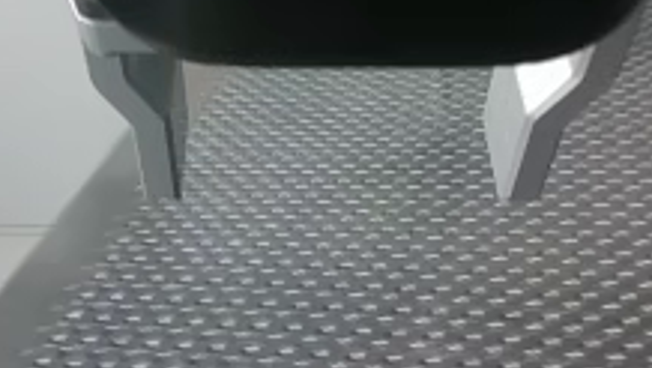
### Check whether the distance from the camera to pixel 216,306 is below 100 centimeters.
yes

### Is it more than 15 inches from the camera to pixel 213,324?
yes

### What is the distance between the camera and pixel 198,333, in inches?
20.7 inches from the camera.

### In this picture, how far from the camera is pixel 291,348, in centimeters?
I'd say 50.8 centimeters.

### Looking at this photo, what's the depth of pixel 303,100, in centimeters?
Depth: 77.3 centimeters.

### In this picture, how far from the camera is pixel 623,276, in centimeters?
Looks like 53.1 centimeters.

